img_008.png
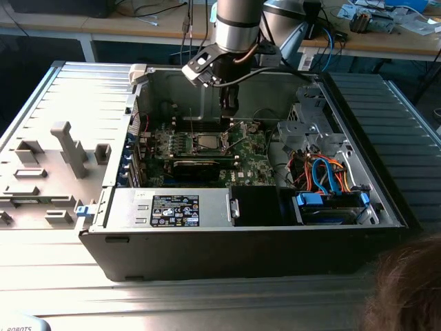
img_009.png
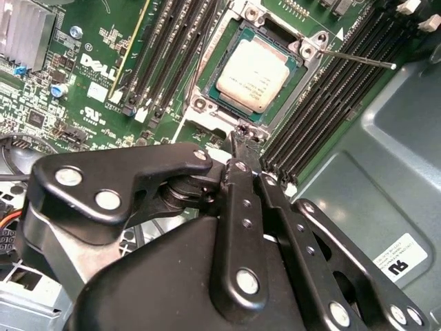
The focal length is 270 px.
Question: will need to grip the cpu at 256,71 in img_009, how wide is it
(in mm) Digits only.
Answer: 43

